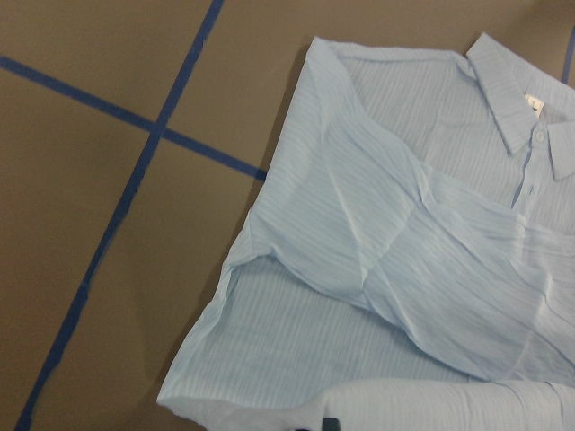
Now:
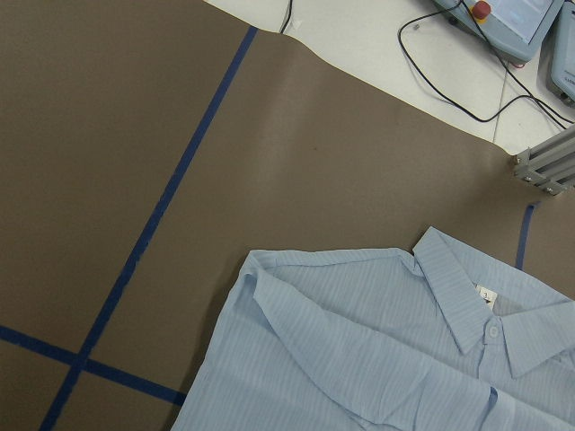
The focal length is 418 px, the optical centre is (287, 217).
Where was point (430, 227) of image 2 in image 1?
[483, 34]
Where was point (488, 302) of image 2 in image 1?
[535, 110]
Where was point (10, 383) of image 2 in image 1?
[94, 143]
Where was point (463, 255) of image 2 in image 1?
[513, 64]
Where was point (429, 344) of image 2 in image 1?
[481, 142]
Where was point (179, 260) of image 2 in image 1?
[244, 44]
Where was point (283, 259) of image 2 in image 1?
[344, 52]
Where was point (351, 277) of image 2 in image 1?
[409, 75]
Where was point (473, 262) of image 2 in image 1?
[523, 72]
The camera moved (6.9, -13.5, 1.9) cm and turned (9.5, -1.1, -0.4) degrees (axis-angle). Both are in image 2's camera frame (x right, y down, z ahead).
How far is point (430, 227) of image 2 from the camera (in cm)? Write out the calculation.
Same point in image 1: (483, 34)
Lens distortion: small
Corrected for the turn = (483, 34) rotated by (-9.5, 1.1, 0.4) degrees = (483, 112)
Shift in y = 112 - 227 = -115 px
Pixels from centre = 112 - 217 = -105 px
Depth = (focal length * move down - pixels from centre * move ahead) / shift = (418 * (-13.5) - (-105) * 1.9) / (-115) = (-5643 - (-199.5)) / (-115) = -5443.5 / (-115) = 47.3 cm
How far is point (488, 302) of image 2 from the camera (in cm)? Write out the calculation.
Same point in image 1: (535, 110)
Lens distortion: small
Corrected for the turn = (535, 110) rotated by (-9.5, 1.1, 0.4) degrees = (539, 182)
Shift in y = 182 - 302 = -120 px
Pixels from centre = 182 - 217 = -35 px
Depth = (focal length * move down - pixels from centre * move ahead) / shift = (418 * (-13.5) - (-35) * 1.9) / (-120) = (-5643 - (-66.5)) / (-120) = -5576.5 / (-120) = 46.5 cm
